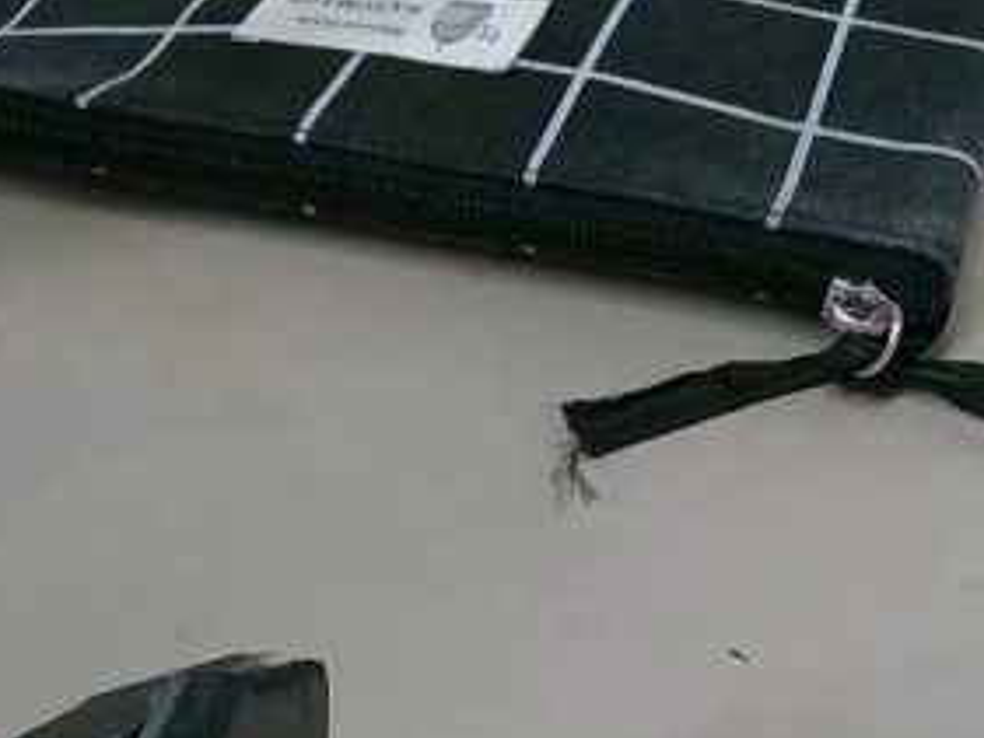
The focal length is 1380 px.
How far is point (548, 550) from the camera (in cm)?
17.7
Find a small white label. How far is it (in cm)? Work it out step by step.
Pixel: (414, 22)
Endpoints: (252, 10), (531, 36)
Apparent size = sqrt((531 - 252)**2 + (36 - 10)**2) = 280 px
Actual size ~ 5.0 cm
Depth = focal length * actual size / apparent size = 1380 * 5.0 / 280 = 24.6 cm
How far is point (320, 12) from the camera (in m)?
0.238
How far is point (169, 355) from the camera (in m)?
0.211
